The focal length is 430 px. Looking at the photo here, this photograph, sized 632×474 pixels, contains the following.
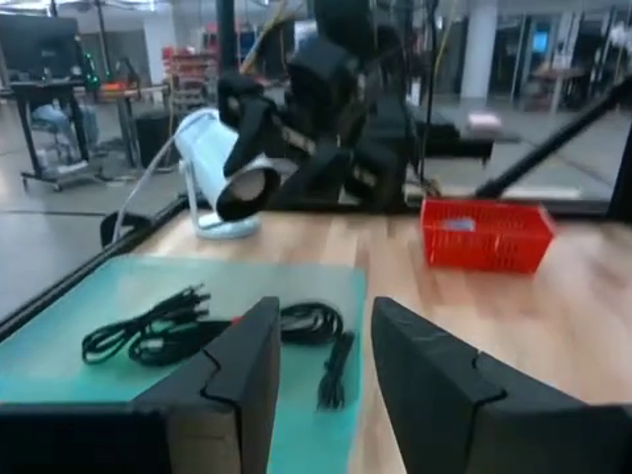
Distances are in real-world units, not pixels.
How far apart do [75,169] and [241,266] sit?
369.5 centimetres

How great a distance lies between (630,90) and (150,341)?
29.95 inches

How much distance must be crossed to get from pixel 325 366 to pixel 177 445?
0.368 metres

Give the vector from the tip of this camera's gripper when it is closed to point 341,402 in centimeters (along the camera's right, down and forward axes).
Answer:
(1.8, 11.5, 24.0)

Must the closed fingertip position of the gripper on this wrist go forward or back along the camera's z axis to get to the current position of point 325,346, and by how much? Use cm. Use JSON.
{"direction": "forward", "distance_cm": 30.9}

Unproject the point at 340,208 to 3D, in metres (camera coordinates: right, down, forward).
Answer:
(0.041, -0.049, 0.753)

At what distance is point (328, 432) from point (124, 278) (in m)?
0.341

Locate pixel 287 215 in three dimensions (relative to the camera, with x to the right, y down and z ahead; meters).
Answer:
(-0.051, -0.038, 0.748)

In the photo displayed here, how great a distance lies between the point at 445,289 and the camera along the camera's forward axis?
0.533 metres

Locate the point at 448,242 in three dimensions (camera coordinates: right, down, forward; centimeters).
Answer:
(16.9, 0.8, 56.2)

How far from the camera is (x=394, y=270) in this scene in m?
0.573

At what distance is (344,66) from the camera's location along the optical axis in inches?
15.09

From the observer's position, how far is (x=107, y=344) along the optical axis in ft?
1.311

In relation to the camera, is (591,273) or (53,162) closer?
(591,273)

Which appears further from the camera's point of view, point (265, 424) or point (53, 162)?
point (53, 162)

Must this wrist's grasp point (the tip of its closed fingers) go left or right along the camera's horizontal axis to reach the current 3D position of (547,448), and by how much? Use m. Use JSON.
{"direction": "right", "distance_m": 0.022}

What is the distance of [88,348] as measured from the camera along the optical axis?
39.5 cm

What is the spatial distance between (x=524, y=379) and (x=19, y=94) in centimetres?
402.0

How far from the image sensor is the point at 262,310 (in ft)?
0.314

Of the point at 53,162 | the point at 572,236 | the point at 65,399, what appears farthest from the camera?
the point at 53,162

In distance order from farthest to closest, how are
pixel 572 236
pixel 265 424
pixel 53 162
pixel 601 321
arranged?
pixel 53 162
pixel 572 236
pixel 601 321
pixel 265 424

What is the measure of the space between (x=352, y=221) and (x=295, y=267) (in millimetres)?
201

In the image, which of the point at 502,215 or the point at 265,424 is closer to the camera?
the point at 265,424

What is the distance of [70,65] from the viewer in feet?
10.747

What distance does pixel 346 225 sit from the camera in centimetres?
71.2

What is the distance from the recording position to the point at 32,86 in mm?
3175

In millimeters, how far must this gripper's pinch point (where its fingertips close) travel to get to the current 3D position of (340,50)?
337
